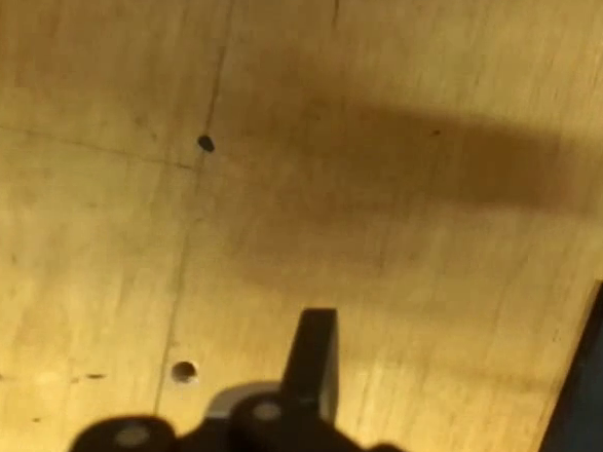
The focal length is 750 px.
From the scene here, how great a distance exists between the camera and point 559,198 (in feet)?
0.879

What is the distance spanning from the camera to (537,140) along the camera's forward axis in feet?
0.863

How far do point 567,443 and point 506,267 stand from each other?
0.252ft

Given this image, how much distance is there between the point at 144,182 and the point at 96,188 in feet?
0.057

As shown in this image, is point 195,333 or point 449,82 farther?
point 195,333

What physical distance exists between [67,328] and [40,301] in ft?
0.045

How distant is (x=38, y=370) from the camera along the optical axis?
30.3 cm

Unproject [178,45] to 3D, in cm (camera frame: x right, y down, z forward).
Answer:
(-4.1, -6.2, 26.7)

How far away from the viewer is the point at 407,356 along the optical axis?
0.289 m

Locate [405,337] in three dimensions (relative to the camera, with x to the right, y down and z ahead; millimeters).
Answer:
(40, 43, 287)

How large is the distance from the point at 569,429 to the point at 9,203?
0.227 m

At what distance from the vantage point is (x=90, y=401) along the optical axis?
0.305 m

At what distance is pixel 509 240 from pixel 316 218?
7.2 centimetres

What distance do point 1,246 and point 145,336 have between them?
0.199ft

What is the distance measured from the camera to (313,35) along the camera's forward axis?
0.858 ft

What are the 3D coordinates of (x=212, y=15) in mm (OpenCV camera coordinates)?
(-30, -71, 263)

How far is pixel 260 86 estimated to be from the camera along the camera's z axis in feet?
0.878

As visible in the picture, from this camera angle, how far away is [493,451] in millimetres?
297

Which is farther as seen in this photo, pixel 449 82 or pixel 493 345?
pixel 493 345

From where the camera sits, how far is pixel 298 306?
28.8cm
